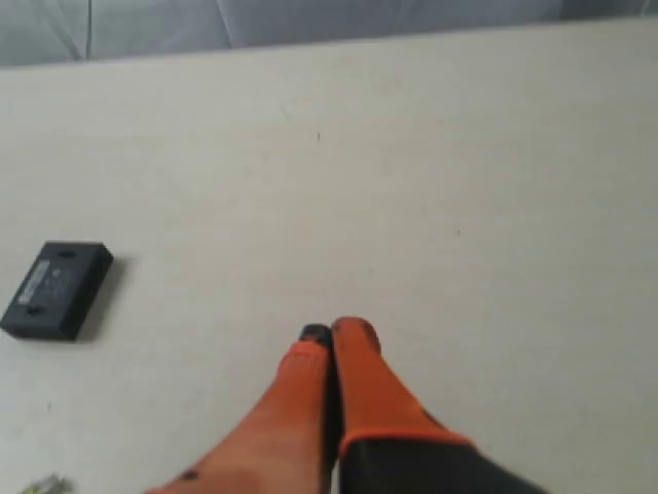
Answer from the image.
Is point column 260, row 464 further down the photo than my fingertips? yes
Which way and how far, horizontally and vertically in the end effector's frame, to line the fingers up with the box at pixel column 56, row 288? left: 212 millimeters, down: 113 millimeters
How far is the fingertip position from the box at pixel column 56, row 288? roughly 355 millimeters
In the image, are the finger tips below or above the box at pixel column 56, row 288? below
